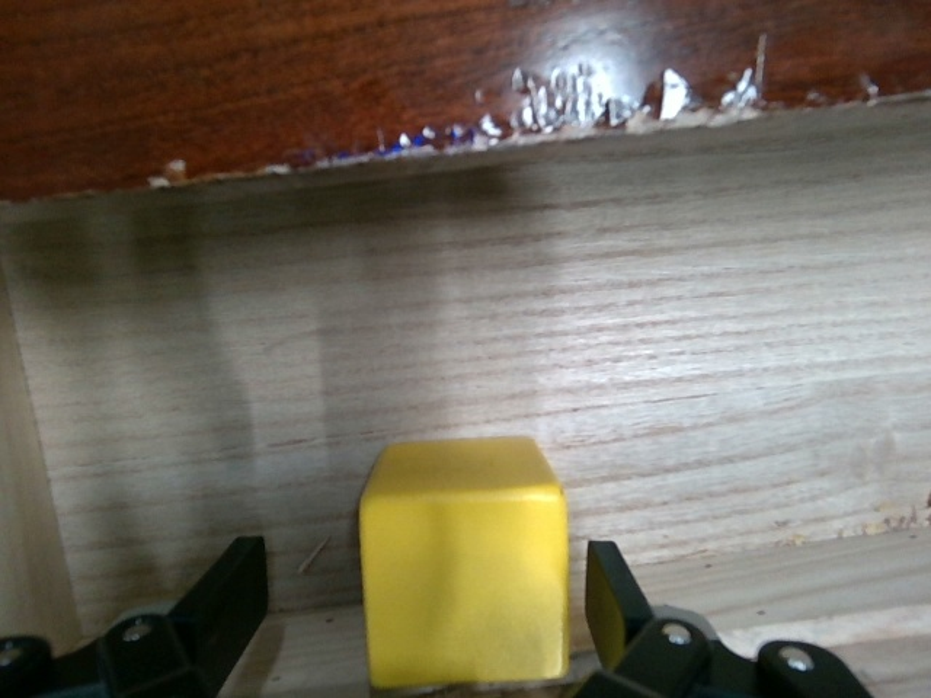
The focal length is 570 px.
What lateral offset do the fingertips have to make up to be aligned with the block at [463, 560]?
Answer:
0.009 m right, more or less.
